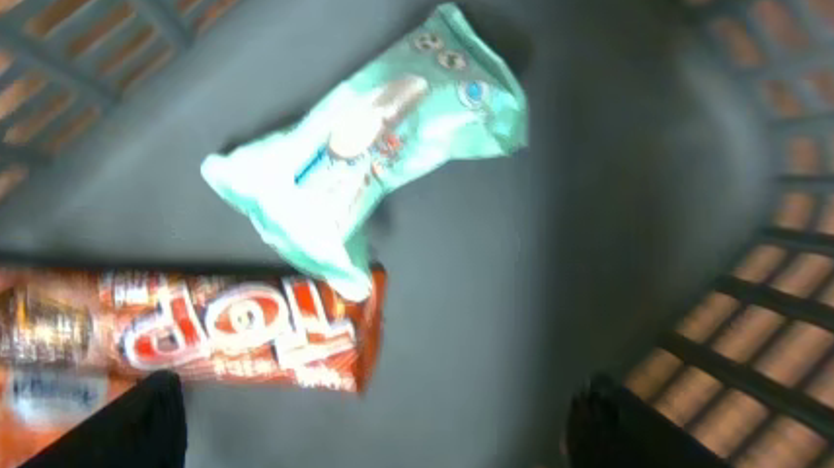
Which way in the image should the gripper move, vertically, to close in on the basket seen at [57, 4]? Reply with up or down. up
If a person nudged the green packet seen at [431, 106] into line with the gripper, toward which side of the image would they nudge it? left
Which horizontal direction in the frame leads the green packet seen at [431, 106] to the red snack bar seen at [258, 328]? left
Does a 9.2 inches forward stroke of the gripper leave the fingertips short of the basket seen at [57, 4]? no
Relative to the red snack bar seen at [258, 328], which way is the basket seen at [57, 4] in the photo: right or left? left
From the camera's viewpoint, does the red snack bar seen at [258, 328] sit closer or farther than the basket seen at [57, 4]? farther
